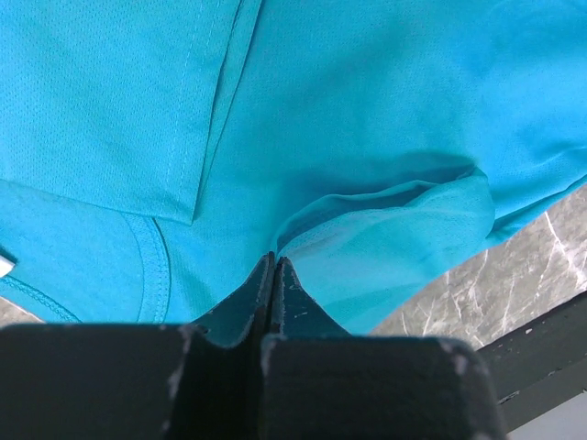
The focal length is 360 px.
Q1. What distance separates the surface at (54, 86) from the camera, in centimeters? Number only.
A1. 14.9

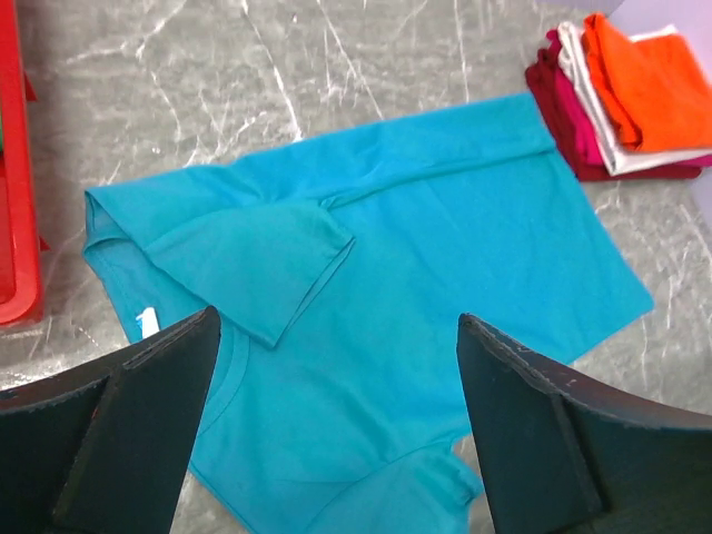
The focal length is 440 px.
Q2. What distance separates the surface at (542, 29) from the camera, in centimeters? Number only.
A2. 70.6

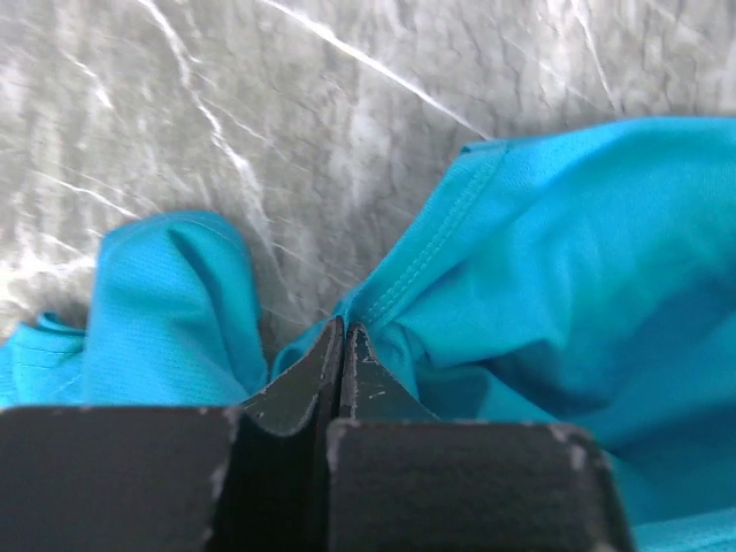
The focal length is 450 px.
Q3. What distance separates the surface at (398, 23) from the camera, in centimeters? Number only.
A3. 17.0

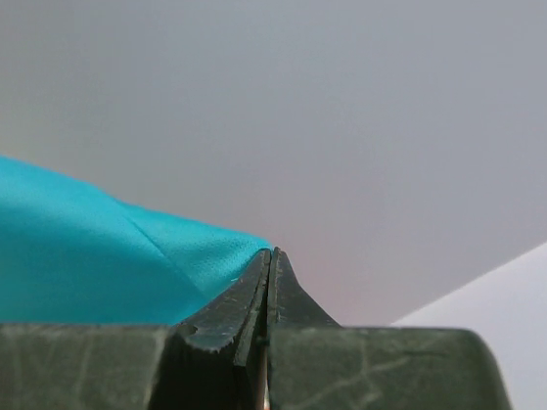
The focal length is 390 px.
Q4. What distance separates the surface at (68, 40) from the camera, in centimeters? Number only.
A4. 53.0

